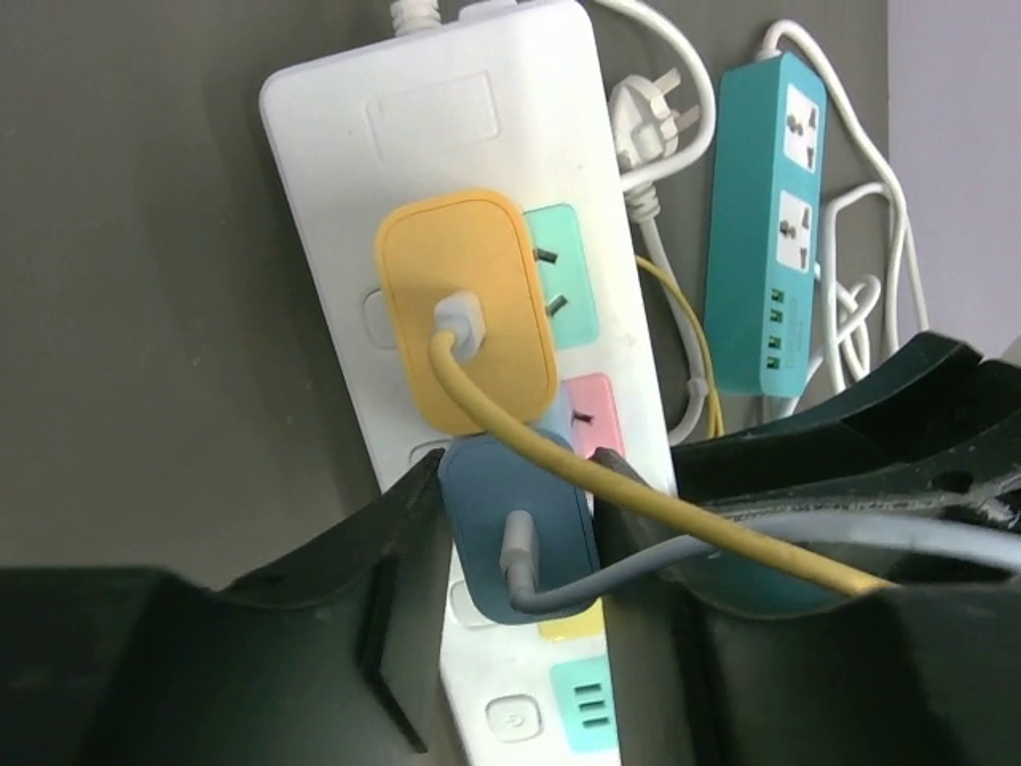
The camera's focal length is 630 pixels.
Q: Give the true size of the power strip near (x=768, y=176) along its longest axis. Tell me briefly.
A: It measures roughly 151 mm.
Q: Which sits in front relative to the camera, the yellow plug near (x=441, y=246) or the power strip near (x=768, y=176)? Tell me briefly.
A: That would be the yellow plug.
